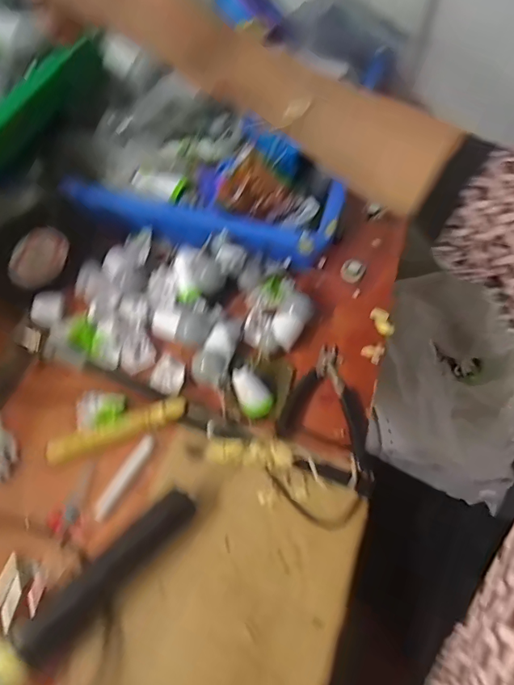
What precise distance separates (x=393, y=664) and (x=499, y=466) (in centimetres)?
39.7

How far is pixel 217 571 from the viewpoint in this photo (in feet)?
1.33

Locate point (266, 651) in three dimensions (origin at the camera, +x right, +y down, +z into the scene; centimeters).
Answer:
(0.7, 24.7, 38.3)

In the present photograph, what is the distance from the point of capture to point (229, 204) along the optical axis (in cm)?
50.4

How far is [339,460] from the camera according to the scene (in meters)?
0.45

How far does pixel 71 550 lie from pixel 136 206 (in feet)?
1.18

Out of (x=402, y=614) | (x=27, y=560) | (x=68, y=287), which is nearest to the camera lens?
(x=27, y=560)

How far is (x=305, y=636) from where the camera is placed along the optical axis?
1.269 feet

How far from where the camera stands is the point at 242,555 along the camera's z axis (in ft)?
1.35

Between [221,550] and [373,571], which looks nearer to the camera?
[221,550]

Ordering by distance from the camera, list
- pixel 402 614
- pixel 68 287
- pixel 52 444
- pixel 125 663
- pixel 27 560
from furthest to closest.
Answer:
pixel 402 614 > pixel 68 287 > pixel 52 444 > pixel 27 560 > pixel 125 663

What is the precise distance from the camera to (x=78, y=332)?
1.730 ft

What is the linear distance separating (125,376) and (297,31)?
1.572 ft

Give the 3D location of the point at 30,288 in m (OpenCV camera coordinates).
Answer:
(-0.242, -0.057, 0.514)

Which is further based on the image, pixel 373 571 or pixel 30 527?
pixel 373 571

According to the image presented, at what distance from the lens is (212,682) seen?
0.37m

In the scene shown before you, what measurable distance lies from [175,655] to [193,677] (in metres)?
0.02

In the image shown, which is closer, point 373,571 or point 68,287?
point 68,287

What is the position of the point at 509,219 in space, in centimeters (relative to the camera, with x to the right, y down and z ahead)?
(16.6, -8.1, 31.7)

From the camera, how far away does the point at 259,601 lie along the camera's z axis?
0.40 meters

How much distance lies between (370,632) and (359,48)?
3.012ft

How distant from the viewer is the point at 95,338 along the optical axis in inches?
20.56

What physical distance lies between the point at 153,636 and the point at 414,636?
0.63 m
